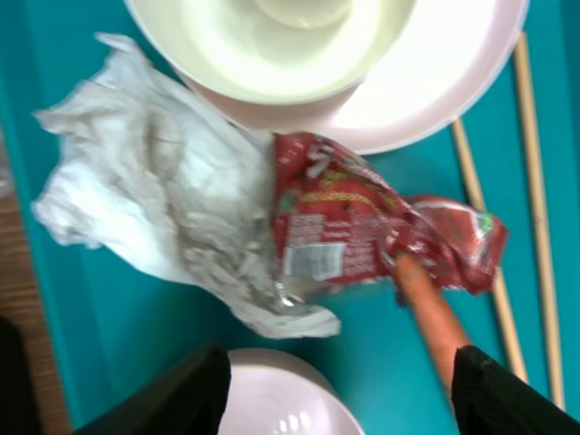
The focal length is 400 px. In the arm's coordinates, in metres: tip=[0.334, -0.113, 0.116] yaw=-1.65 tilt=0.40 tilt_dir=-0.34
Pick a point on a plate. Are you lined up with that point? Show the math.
Plate: at (437, 69)
Spot straight below the gripper: (320, 282)
Error right in the picture ≈ 0.062 m
Error up in the picture ≈ 0.104 m
Picture right, in the arm's axes = (cos(yaw), sin(yaw)) = (cos(-1.65), sin(-1.65)) = (-0.079, -0.997)
Picture up, in the arm's axes = (-sin(yaw), cos(yaw)) = (0.997, -0.079)
Move = error right × picture right + error up × picture up = 0.062 × (-0.079, -0.997) + 0.104 × (0.997, -0.079) = (0.099, -0.070) m
Target = tip + move = (0.334, -0.113) + (0.099, -0.070) = (0.433, -0.183) m
Length of the move = √(0.099² + (-0.070)²) = 0.121 m
Lined up (within 0.02 m)? 0.121 ≥ 0.02, so no
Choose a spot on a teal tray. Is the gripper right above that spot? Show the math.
Teal tray: at (128, 319)
Spot straight below the gripper: (320, 282)
Error right in the picture ≈ -0.098 m
Error up in the picture ≈ -0.028 m
Picture right, in the arm's axes = (cos(yaw), sin(yaw)) = (cos(-1.65), sin(-1.65)) = (-0.079, -0.997)
Picture up, in the arm's axes = (-sin(yaw), cos(yaw)) = (0.997, -0.079)
Move = error right × picture right + error up × picture up = -0.098 × (-0.079, -0.997) + (-0.028) × (0.997, -0.079) = (-0.020, 0.100) m
Target = tip + move = (0.334, -0.113) + (-0.020, 0.100) = (0.314, -0.013) m
Length of the move = √((-0.020)² + 0.100²) = 0.102 m
Lined up (within 0.02 m)? 0.102 ≥ 0.02, so no
